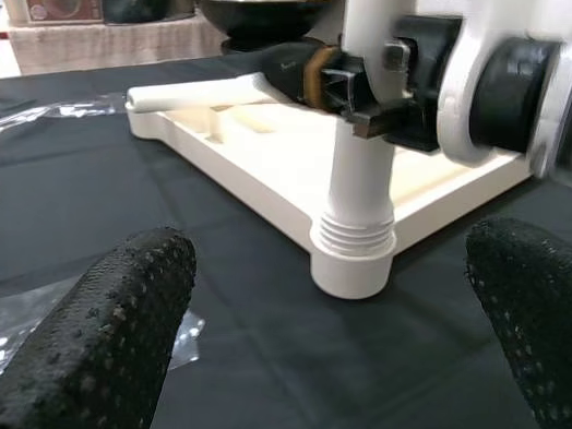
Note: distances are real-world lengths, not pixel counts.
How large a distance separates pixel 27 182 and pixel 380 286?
0.323 metres

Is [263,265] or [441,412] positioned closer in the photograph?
[441,412]

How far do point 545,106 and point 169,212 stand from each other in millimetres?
291

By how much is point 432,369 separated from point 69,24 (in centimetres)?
114.2

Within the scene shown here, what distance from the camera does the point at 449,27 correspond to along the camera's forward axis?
0.165 metres

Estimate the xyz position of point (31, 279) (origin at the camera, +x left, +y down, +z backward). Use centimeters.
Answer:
(16.8, 4.3, -29.9)

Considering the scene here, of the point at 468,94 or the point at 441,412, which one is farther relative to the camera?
the point at 441,412

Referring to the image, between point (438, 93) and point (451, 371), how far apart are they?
0.505 ft

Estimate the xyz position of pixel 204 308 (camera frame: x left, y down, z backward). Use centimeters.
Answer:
(5.0, 5.8, -27.9)

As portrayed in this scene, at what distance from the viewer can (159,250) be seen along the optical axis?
0.279 feet

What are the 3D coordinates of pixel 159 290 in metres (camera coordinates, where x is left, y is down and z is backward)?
(0.023, 0.014, -0.081)

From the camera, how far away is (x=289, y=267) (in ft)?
1.014

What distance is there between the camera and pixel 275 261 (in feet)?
1.036

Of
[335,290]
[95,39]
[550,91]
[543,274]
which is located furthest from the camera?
[95,39]

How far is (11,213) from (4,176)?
7.0cm

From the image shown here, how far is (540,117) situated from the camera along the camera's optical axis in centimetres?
14.1

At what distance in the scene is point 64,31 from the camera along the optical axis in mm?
1036

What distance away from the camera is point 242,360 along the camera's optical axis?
0.247m

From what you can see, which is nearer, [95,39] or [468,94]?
[468,94]

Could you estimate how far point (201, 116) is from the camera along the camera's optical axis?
17.13 inches

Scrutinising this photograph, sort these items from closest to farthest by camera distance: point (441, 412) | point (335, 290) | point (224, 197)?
point (441, 412) → point (335, 290) → point (224, 197)

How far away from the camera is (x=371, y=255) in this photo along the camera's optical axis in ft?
0.854

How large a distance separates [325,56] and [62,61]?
3.509ft
